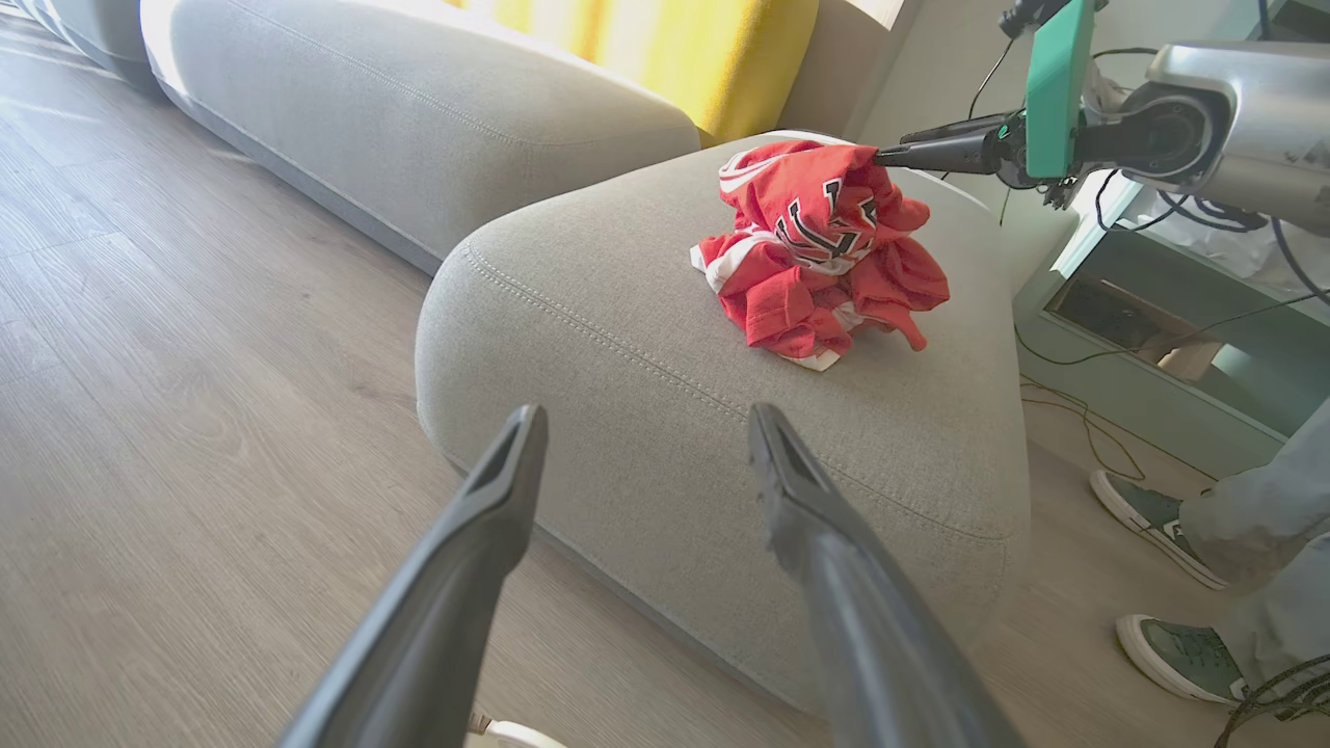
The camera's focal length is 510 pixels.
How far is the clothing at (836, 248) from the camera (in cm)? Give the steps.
Physical span: about 16.1 cm
Edges: (704, 277), (912, 232)
Apparent span = sqrt((912 - 704)^2 + (277 - 232)^2) = 213 px
Depth = focal length * physical span / apparent span = 510 * 16.1 / 213 = 38.5 cm
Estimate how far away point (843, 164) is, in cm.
34.1
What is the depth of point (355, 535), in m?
0.553
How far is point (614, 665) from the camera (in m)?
0.522
